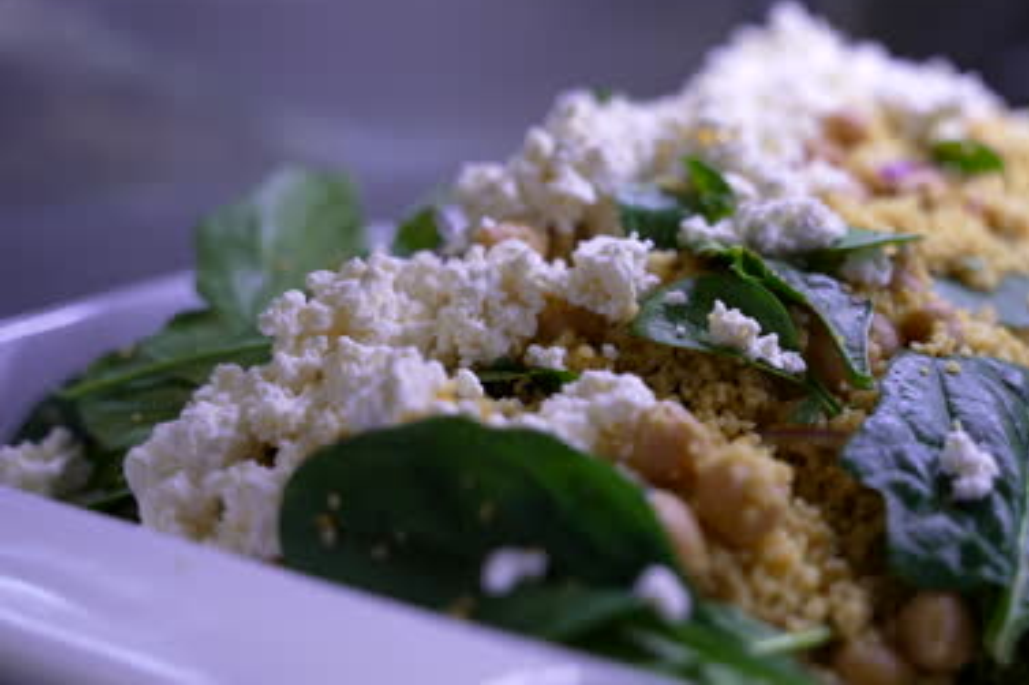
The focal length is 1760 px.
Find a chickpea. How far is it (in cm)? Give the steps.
Location: (738, 500)
Edge pixels: (702, 470), (771, 530)
Apparent size = √((771 - 702)² + (530 - 470)²) = 91 px
Physical size ≈ 1.2 cm
Distance = focal length × physical size / apparent size = 1760 × 1.2 / 91 = 23.2 cm
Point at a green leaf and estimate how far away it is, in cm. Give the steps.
Location: (462, 511)
Edge pixels: (282, 506), (653, 517)
Apparent size = √((653 - 282)² + (517 - 506)²) = 371 px
Physical size ≈ 4.9 cm
Distance = focal length × physical size / apparent size = 1760 × 4.9 / 371 = 23.2 cm
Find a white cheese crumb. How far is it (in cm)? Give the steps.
Location: (751, 339)
Edge pixels: (711, 315), (803, 369)
Apparent size = √((803 - 711)² + (369 - 315)²) = 107 px
Physical size ≈ 1.6 cm
Distance = focal length × physical size / apparent size = 1760 × 1.6 / 107 = 26.3 cm
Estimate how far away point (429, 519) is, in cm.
23.1
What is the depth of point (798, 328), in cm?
27.8
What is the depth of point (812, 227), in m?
0.292
